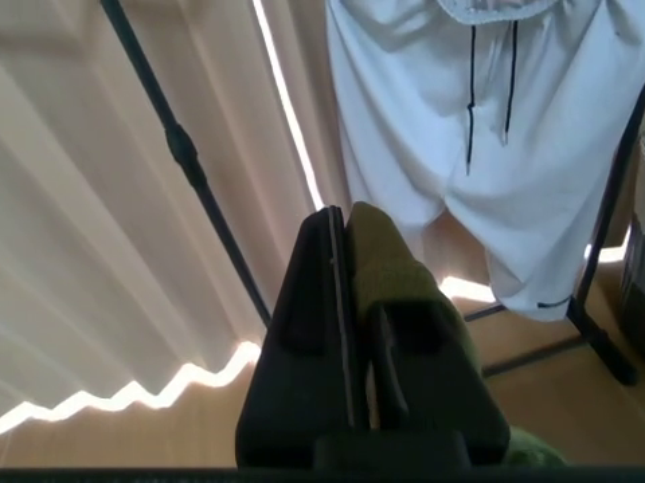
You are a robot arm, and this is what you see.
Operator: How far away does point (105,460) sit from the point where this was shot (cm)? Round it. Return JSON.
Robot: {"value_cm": 128}
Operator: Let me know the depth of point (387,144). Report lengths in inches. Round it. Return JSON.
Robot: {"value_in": 32}
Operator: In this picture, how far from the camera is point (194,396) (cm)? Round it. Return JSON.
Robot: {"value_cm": 138}
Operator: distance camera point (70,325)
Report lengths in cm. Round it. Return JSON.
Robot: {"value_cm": 114}
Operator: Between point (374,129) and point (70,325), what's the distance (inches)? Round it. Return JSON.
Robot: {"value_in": 37}
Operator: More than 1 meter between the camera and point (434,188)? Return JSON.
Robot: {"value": false}
